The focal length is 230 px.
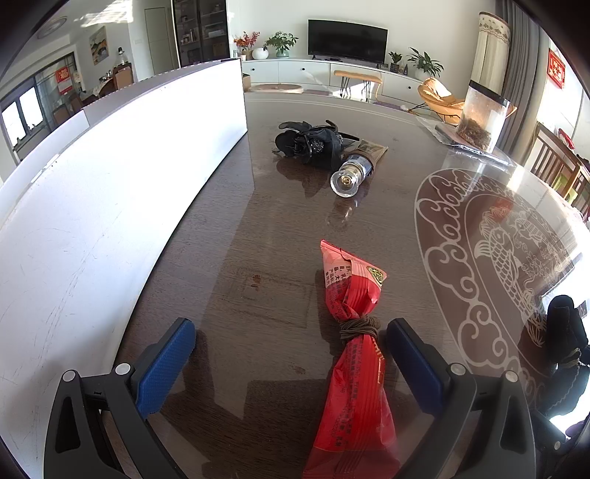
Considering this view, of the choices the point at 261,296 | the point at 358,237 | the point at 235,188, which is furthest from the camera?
the point at 235,188

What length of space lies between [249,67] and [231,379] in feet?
10.108

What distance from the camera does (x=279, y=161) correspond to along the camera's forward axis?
21.3 centimetres

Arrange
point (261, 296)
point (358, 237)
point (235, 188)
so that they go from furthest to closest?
point (235, 188)
point (358, 237)
point (261, 296)

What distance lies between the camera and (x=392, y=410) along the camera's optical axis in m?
0.088

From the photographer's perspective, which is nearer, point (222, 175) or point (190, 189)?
point (190, 189)

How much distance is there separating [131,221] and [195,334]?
75mm

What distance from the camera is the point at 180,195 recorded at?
15.7 centimetres

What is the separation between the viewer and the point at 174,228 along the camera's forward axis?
156 millimetres

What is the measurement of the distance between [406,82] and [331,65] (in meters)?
0.864

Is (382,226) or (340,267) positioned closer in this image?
(340,267)

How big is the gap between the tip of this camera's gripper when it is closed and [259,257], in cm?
4.1

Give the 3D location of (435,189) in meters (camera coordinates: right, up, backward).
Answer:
(0.152, 0.069, -0.194)

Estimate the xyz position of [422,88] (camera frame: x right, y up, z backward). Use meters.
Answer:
(1.133, 1.418, -1.284)

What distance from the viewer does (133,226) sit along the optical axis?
11.2 centimetres

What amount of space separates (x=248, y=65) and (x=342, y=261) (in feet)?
9.996

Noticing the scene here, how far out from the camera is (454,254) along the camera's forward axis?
14.5cm

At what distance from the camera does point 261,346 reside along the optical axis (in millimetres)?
112

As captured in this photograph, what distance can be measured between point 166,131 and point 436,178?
0.262 meters

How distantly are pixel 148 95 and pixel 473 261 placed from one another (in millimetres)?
259

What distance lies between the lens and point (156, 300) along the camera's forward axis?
0.126m

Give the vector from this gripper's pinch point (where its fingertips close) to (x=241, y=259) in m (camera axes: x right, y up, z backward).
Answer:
(-0.030, 0.033, -0.014)

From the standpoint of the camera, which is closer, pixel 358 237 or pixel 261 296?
pixel 261 296

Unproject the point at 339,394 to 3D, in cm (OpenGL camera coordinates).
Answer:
(2.1, -5.7, -8.0)

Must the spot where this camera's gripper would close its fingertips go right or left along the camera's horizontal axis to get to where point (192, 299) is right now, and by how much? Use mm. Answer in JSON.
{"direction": "left", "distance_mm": 58}

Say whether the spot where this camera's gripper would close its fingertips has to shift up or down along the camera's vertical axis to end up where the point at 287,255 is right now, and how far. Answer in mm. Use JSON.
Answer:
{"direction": "up", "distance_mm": 35}

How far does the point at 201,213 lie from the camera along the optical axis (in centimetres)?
17.0
